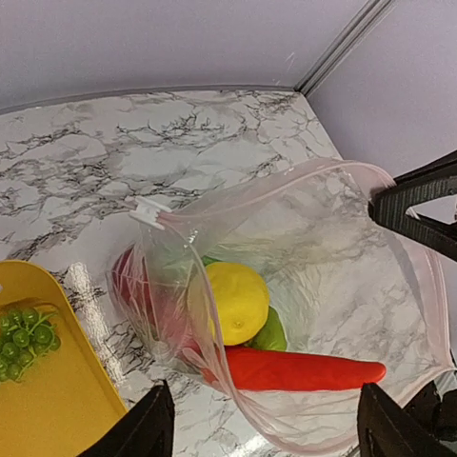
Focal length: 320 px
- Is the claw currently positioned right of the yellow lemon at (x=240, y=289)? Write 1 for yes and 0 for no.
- 1
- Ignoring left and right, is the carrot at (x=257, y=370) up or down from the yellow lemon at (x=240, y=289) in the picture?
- Down.
